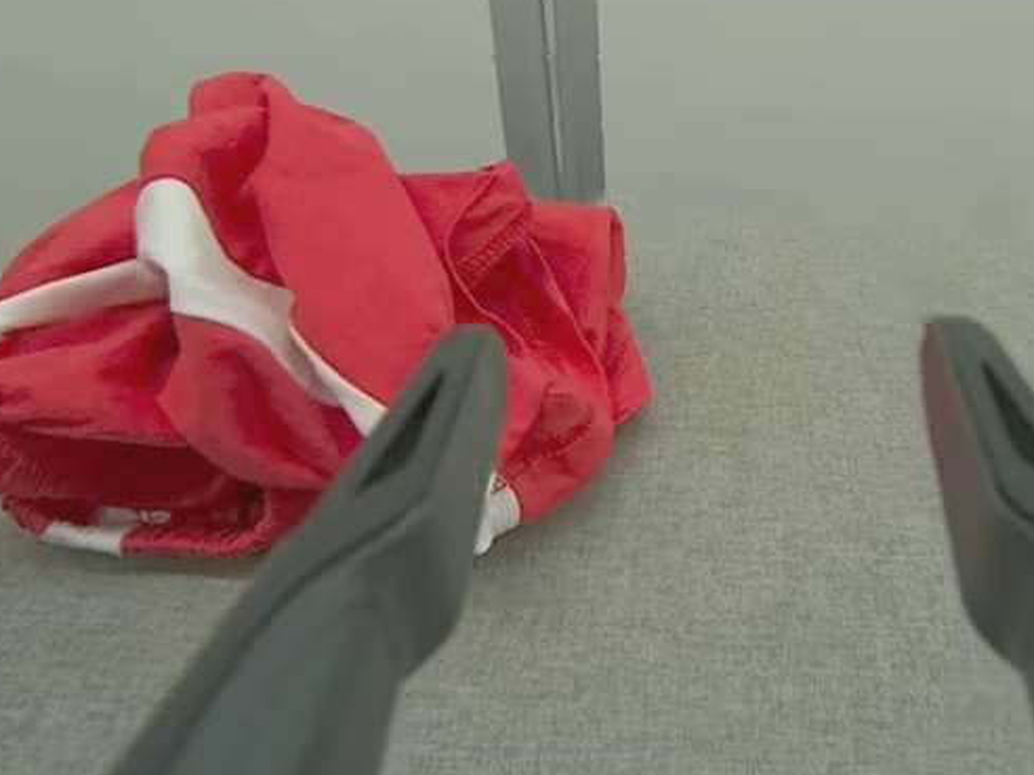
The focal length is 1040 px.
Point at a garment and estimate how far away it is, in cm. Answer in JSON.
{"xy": [183, 353], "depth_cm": 24.0}
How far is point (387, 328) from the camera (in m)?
0.250
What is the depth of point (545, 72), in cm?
75.9
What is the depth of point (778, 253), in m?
0.440
